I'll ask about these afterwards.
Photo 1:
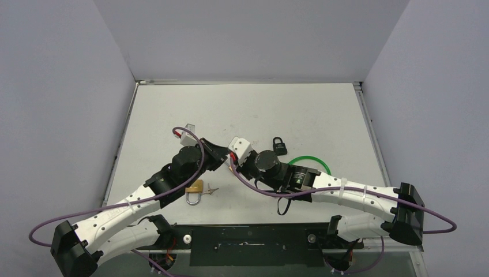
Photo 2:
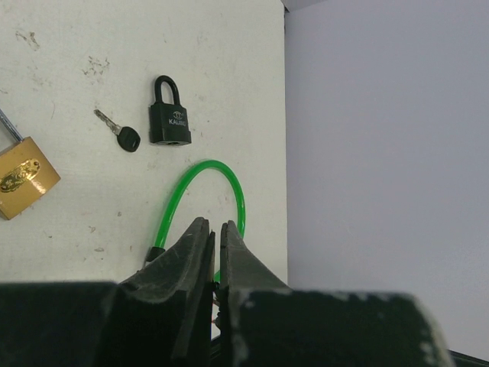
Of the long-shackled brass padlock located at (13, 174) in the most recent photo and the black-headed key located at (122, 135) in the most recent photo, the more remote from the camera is the black-headed key.
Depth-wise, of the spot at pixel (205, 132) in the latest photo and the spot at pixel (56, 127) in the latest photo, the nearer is the spot at pixel (56, 127) in the latest photo.
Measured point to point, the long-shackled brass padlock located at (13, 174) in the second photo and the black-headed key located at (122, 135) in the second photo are 0.131 m apart.
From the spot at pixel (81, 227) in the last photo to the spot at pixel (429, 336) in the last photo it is 0.341 m.
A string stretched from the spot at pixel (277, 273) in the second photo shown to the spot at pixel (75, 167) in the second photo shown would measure 0.517 m.
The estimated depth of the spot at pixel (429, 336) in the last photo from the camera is 0.032 m.
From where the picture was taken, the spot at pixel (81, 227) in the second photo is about 0.320 m away.
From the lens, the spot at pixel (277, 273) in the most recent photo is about 0.724 m away.
